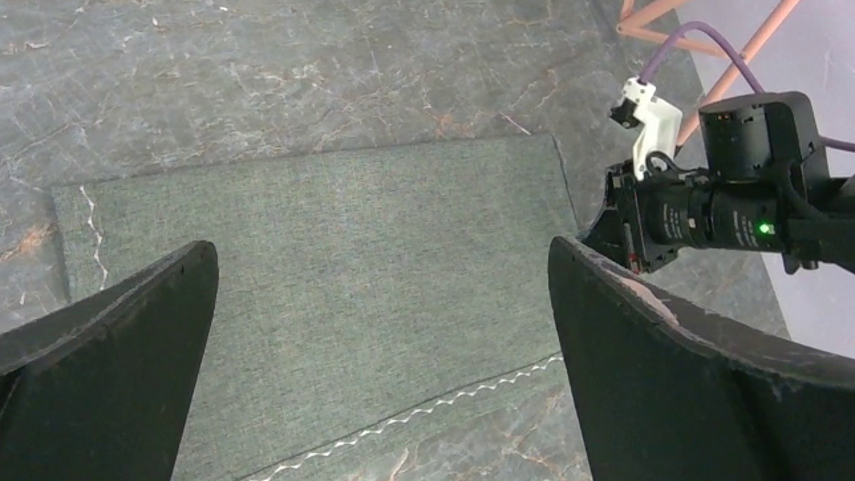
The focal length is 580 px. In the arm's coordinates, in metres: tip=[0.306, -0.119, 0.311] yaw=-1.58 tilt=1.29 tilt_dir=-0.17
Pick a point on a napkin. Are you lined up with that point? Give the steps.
Napkin: pixel (347, 258)
Going straight down, the gripper lands at: (184, 343)
Gap right in the image ~ 0.121 m
Gap up in the image ~ 0.072 m
Image right, in the arm's axes = (cos(yaw), sin(yaw)) = (cos(-1.58), sin(-1.58)) = (-0.009, -1.000)
Image up, in the arm's axes = (-sin(yaw), cos(yaw)) = (1.000, -0.009)
Move = gap right * image right + gap up * image up = 0.121 * (-0.009, -1.000) + 0.072 * (1.000, -0.009) = (0.071, -0.122) m
Goal = tip + move = (0.306, -0.119) + (0.071, -0.122) = (0.377, -0.241) m
Distance to move = sqrt(0.071**2 + (-0.122)**2) = 0.141 m
Lined up (within 0.02 m)? 0.141 >= 0.02, so no
